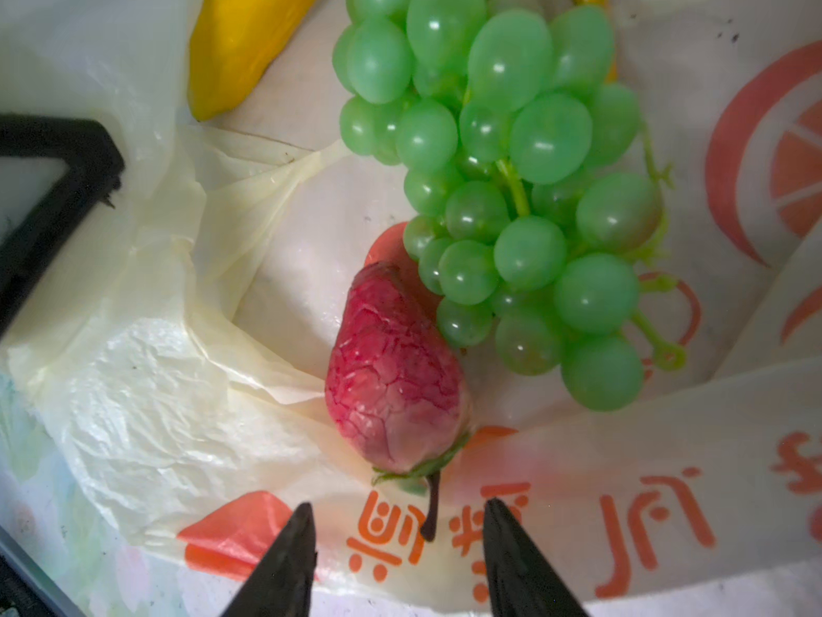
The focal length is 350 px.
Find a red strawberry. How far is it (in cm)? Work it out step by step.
Pixel: (392, 369)
Edges: (346, 438), (457, 363)
Apparent size = √((457 − 346)² + (438 − 363)²) = 134 px
Actual size ≈ 4.2 cm
Depth = focal length × actual size ÷ apparent size = 350 × 4.2 ÷ 134 = 11.0 cm
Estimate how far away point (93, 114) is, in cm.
11.1
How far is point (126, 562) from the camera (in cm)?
22.8
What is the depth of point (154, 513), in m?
0.13
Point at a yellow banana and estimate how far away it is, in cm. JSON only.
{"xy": [233, 49], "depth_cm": 15.1}
